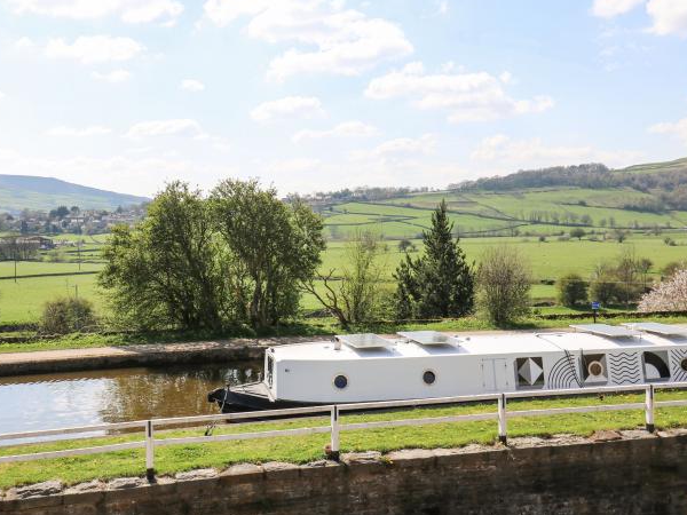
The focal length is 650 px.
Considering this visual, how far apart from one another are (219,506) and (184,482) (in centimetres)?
60

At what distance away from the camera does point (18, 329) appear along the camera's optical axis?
43160mm

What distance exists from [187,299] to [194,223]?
3353 mm

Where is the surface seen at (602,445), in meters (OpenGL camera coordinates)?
(4.30, -3.12, -10.85)

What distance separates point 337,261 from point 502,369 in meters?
60.8

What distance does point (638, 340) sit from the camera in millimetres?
15890

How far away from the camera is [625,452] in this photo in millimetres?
10942

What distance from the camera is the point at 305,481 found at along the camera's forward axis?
9.48 metres

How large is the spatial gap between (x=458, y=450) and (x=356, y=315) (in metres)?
22.2

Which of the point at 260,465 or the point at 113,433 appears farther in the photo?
the point at 113,433

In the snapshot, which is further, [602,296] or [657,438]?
[602,296]

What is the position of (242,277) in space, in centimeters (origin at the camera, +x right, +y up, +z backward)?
(-454, -90, -2912)

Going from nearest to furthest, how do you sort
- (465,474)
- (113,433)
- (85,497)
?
(85,497)
(465,474)
(113,433)

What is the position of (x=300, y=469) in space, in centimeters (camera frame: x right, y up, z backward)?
(-63, -310, -946)

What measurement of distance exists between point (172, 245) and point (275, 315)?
5.59m

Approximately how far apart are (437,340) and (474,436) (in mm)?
4691

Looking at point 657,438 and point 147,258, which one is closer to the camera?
point 657,438

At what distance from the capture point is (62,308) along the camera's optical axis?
4403 centimetres

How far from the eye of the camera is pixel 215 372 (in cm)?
2170

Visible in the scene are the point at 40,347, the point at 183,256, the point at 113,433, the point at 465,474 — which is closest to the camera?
the point at 465,474

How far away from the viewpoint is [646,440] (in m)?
11.1

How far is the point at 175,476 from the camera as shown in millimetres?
9242

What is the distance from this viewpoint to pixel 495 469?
10316mm
